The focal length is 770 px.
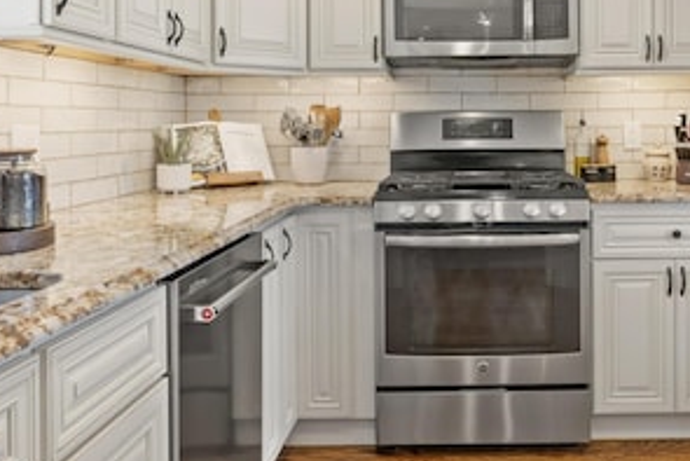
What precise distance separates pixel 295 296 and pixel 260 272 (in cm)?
65

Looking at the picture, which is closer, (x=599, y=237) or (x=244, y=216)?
(x=244, y=216)

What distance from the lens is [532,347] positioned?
288 centimetres

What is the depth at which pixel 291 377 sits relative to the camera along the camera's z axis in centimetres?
297

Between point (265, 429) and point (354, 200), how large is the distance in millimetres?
845

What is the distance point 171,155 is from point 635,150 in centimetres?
195

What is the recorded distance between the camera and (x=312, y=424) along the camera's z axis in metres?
3.15

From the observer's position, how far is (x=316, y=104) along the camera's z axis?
352cm

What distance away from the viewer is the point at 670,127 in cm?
328

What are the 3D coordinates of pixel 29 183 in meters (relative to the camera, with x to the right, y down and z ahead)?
(-0.66, -0.11, 1.82)

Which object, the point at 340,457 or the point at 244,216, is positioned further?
the point at 340,457

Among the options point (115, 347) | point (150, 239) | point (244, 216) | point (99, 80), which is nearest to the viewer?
point (115, 347)

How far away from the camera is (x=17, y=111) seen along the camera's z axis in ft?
7.59

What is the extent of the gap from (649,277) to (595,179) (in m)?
0.59

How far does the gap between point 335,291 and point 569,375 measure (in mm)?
930

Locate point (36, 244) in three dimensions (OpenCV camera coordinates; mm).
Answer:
(-638, 18, 1813)

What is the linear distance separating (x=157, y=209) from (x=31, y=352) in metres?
1.33

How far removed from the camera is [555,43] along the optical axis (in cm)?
297

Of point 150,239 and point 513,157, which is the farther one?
point 513,157

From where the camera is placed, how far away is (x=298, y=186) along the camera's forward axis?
11.0 feet

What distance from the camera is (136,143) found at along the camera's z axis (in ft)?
10.2

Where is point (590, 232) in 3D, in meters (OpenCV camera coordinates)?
(0.92, 0.01, 2.82)

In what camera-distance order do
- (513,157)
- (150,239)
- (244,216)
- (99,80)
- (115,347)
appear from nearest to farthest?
(115,347) < (150,239) < (244,216) < (99,80) < (513,157)
